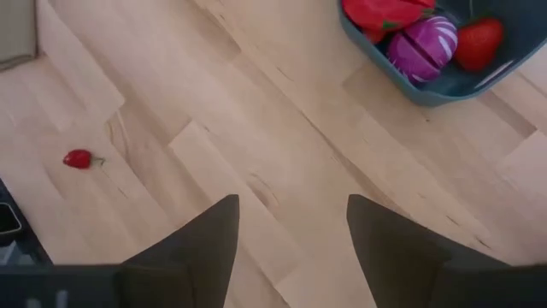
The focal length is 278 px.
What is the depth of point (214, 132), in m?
0.300
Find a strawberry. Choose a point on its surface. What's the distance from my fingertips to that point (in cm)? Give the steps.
Where the fingertips would meet: at (298, 203), depth ≈ 10.9 cm
Strawberry: at (479, 43), depth ≈ 22.5 cm
Forward = object depth − fingertip depth = 22.5 − 10.9 = 11.6 cm
Right of the fingertips ≈ 16.0 cm
Down from the fingertips ≈ -11.1 cm
Total distance = √(forward² + right² + down²) = √(11.6² + 16.0² + (-11.1)²) = 22.7 cm
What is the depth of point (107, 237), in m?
0.315
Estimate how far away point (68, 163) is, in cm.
31.3
